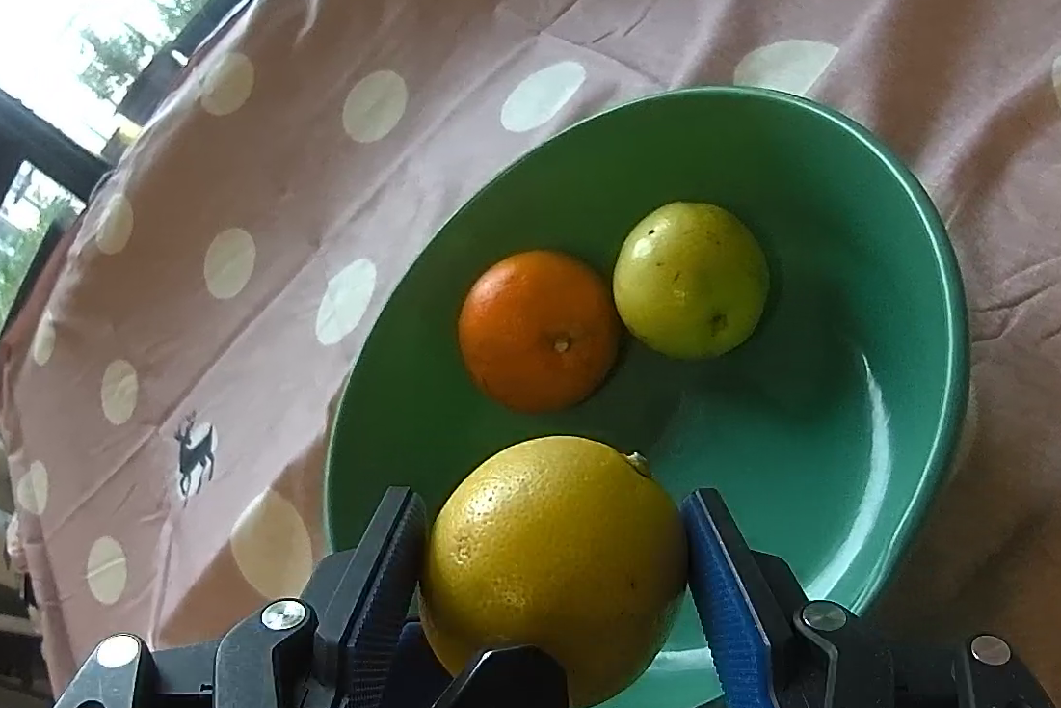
If an editor dragged the two together until they overlapped, respecting occlusion by depth, which of the large yellow citrus fruit at (553,560) or the smaller yellow-green fruit at (692,279) would stay fully visible?
1: the large yellow citrus fruit
2: the smaller yellow-green fruit
1
Suppose someone stood far beyond both objects, looking straight back toward the camera. Which would be nearer to them, the smaller yellow-green fruit at (692,279) or the large yellow citrus fruit at (553,560)?
1: the large yellow citrus fruit
2: the smaller yellow-green fruit
2
